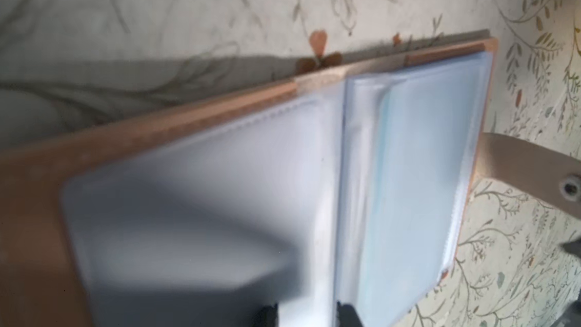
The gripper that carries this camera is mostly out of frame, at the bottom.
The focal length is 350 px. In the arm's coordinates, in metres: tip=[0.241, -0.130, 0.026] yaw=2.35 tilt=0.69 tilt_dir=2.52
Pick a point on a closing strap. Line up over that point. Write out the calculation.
Closing strap: pixel (557, 183)
Where the gripper would land: (293, 311)
Offset right in the image: about 0.110 m
Offset up in the image: about 0.013 m
Image right, in the arm's axes = (cos(yaw), sin(yaw)) = (cos(2.35), sin(2.35)) = (-0.703, 0.711)
Image up, in the arm's axes = (-sin(yaw), cos(yaw)) = (-0.711, -0.703)
Move = offset right * image right + offset up * image up = 0.110 * (-0.703, 0.711) + 0.013 * (-0.711, -0.703) = (-0.087, 0.069) m
Goal = tip + move = (0.241, -0.130) + (-0.087, 0.069) = (0.154, -0.061) m
Length of the move = sqrt((-0.087)^2 + 0.069^2) = 0.111 m
Lined up before moving (within 0.02 m)? 0.111 >= 0.02, so no
